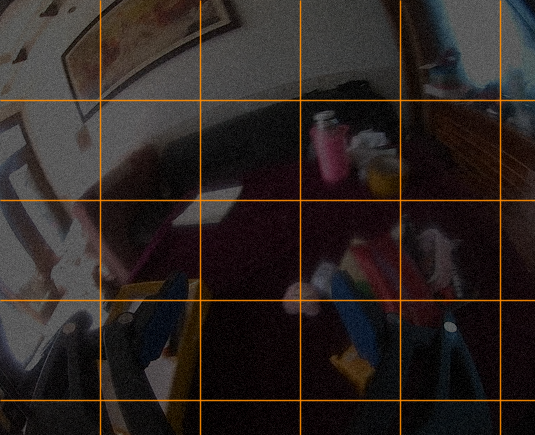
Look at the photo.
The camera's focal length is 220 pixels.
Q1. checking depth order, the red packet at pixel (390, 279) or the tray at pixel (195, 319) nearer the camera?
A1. the red packet

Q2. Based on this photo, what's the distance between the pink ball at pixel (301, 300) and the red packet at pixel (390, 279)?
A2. roughly 13 cm

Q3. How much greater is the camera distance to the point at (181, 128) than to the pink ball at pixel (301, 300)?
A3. roughly 135 cm

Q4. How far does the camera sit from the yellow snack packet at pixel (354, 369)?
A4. roughly 19 cm

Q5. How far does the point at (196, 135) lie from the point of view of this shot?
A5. roughly 154 cm

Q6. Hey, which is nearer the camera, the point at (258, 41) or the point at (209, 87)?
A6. the point at (258, 41)

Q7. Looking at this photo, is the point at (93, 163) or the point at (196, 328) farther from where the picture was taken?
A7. the point at (93, 163)

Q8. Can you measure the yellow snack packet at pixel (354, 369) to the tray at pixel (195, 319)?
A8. roughly 25 cm

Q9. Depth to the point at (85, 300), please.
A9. roughly 150 cm

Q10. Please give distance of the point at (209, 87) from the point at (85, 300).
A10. roughly 230 cm

